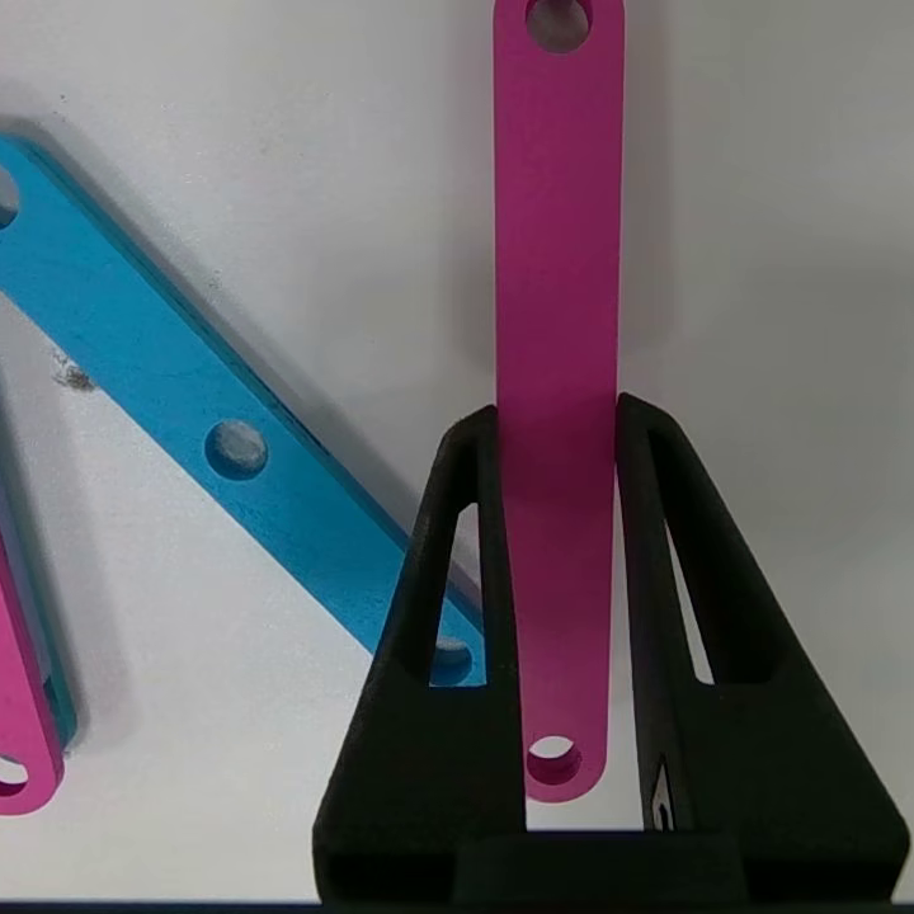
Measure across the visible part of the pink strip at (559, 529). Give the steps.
Physical size ≈ 11.9 cm
Opposite edges: (559, 53), (559, 800)
Size in pixels = 800 - 53 = 747 px
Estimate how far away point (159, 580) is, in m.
0.15
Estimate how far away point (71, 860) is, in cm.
16.8
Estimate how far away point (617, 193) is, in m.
0.12
